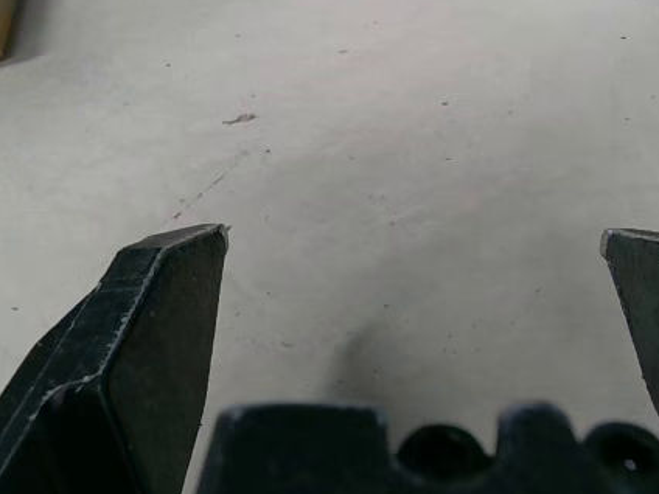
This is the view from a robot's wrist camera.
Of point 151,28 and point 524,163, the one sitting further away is point 151,28.
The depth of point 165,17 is 0.233 m.
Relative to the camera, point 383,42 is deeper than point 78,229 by 0.029 m.
